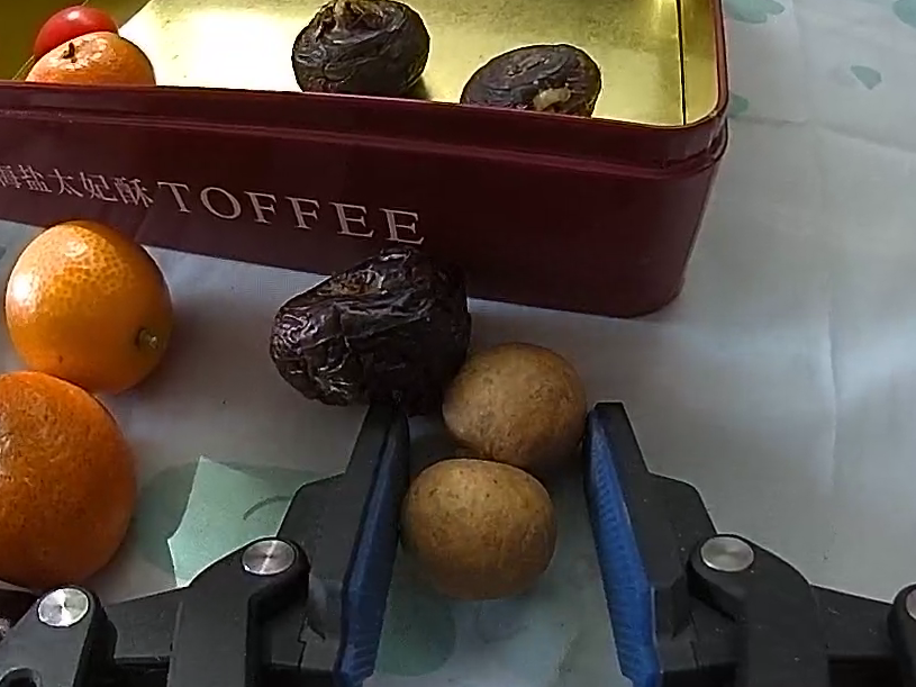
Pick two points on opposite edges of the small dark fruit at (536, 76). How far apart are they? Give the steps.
Physical size ≈ 3.1 cm
Endpoints: (478, 70), (600, 83)
Apparent size = √((600 - 478)² + (83 - 70)²) = 123 px
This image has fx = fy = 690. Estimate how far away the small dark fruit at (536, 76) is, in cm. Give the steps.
Depth = focal length × physical size / apparent size = 690 × 3.1 / 123 = 17.4 cm
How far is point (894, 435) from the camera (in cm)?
12.7
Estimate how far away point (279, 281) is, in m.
0.155
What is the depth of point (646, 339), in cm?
14.5
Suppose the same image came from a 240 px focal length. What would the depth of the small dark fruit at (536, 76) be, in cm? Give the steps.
Depth = focal length × physical size / apparent size = 240 × 3.1 / 123 = 6.0 cm
